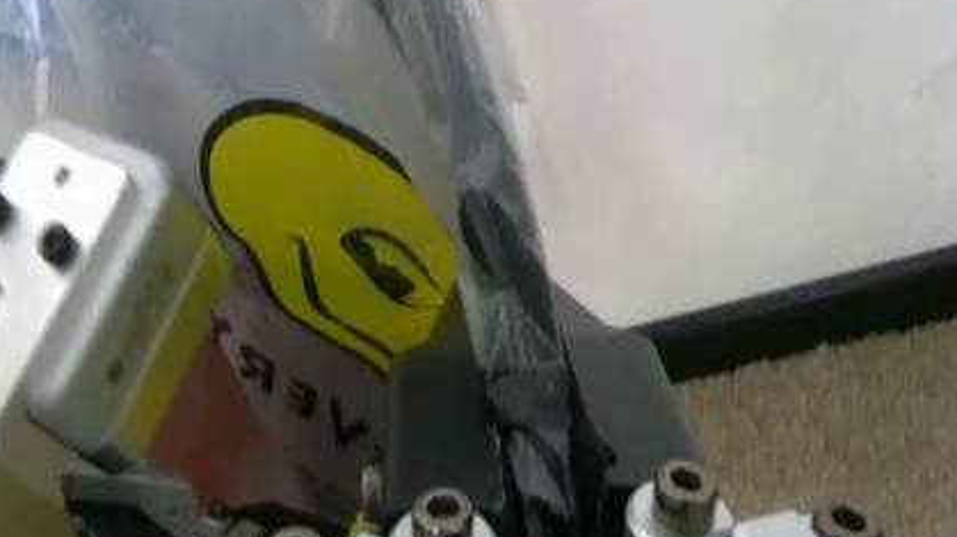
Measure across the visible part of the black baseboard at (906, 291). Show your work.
Real size ≈ 4.4 cm
Endpoints: (899, 261), (915, 325)
Apparent size = √((915 − 899)² + (325 − 261)²) = 66 px
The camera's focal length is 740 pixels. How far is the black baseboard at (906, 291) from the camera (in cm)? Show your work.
Distance from the camera = focal length × real size / apparent size = 740 × 4.4 / 66 = 49.3 cm
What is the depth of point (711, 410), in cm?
54.1
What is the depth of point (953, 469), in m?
0.467
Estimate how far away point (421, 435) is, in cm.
9.9
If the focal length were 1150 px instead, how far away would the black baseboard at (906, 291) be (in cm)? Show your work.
Distance from the camera = focal length × real size / apparent size = 1150 × 4.4 / 66 = 76.7 cm
